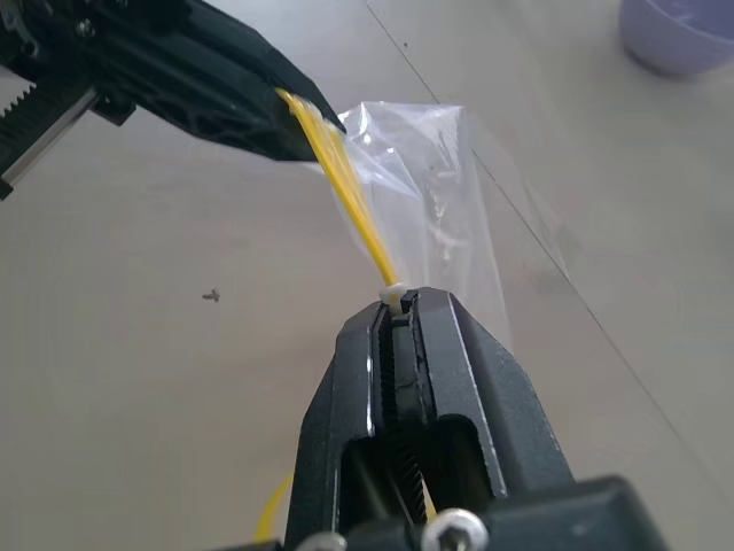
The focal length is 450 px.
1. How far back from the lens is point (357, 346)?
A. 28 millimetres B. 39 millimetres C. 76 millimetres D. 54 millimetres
C
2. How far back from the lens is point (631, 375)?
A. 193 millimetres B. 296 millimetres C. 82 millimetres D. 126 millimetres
B
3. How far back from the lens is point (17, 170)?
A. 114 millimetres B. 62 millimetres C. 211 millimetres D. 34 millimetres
A
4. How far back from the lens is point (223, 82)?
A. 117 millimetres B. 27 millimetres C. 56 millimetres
A
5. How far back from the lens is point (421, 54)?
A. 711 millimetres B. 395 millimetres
B
